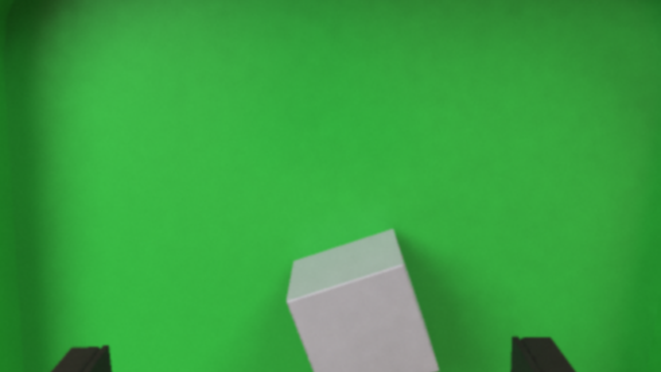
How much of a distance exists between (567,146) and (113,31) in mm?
172

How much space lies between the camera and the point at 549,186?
25.1cm

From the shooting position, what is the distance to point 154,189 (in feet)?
0.828

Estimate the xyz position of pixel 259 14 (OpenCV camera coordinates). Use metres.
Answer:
(-0.026, -0.061, 0.238)

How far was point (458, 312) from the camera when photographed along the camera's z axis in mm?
263

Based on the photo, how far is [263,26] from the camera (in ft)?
0.783

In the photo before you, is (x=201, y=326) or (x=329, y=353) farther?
(x=201, y=326)

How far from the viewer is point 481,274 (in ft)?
0.850

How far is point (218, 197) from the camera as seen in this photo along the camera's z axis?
253 mm

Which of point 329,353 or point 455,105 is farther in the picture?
point 455,105

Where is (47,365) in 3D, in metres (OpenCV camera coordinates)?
(-0.116, 0.074, 0.270)

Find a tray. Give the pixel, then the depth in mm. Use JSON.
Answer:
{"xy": [331, 131], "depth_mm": 247}

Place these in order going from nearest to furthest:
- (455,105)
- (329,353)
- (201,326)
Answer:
(329,353), (455,105), (201,326)

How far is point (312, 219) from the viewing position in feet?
0.835

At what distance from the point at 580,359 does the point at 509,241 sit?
5.9 cm

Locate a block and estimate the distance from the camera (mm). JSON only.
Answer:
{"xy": [360, 318], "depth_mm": 220}

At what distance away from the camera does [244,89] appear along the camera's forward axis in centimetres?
24.4

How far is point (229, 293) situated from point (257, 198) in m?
0.040

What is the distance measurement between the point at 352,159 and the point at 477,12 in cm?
6.9
